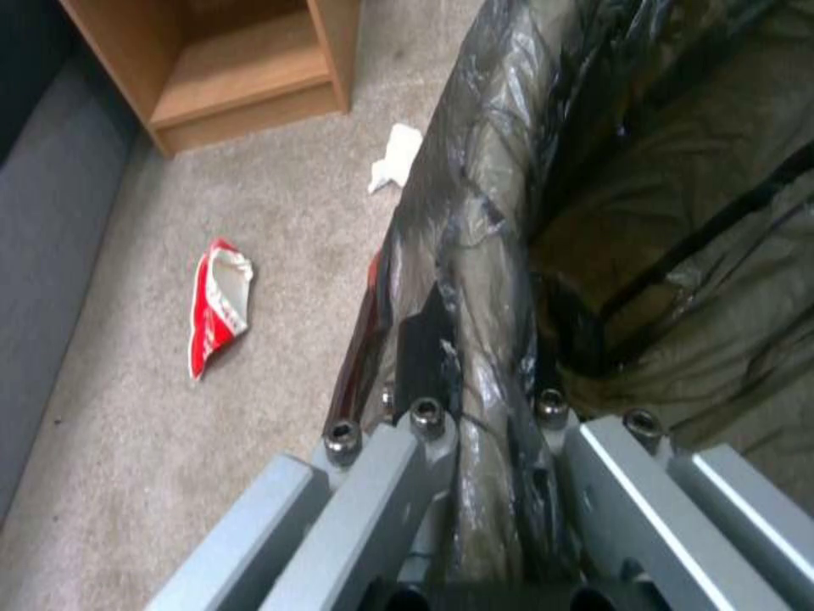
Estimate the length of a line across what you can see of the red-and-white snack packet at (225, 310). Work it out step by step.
True span ≈ 8.0 cm
Opposite edges: (192, 307), (247, 313)
Span in the image = √((247 − 192)² + (313 − 307)²) = 55 px
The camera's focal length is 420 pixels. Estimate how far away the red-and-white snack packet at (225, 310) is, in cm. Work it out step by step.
Depth = focal length × true span / span in the image = 420 × 8.0 / 55 = 61.1 cm
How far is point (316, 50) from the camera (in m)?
0.79
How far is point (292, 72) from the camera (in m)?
0.77
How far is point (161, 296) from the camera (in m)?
0.70
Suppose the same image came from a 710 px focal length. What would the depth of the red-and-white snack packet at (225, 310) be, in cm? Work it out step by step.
Depth = focal length × true span / span in the image = 710 × 8.0 / 55 = 103.3 cm
